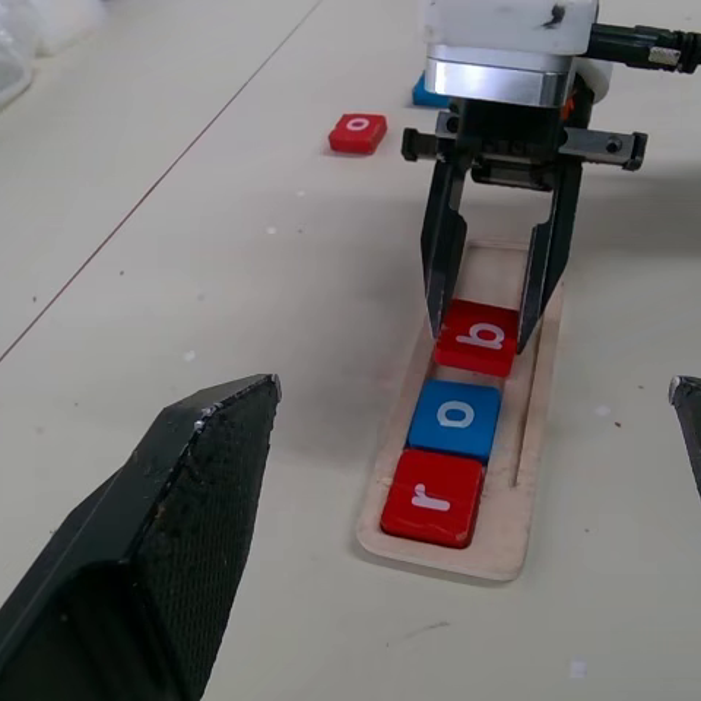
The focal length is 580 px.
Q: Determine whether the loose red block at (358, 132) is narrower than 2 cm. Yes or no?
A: No.
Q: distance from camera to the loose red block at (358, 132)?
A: Approximately 35.2 cm.
